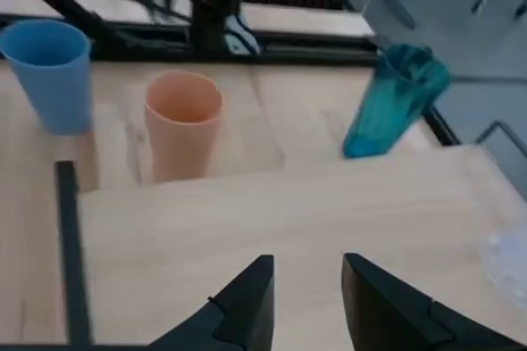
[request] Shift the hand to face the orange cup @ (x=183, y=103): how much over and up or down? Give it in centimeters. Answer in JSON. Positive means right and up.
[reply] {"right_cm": -10.3, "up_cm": 2.2}
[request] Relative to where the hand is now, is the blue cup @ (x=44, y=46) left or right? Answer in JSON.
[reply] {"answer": "left"}
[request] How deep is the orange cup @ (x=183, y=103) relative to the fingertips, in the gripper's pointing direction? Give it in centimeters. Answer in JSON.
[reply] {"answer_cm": 29.8}
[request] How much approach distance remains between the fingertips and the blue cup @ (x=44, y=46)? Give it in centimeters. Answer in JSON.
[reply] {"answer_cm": 33.3}
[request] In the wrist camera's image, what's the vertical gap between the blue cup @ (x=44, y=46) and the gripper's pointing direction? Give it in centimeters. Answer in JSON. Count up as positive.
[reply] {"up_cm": 8.0}
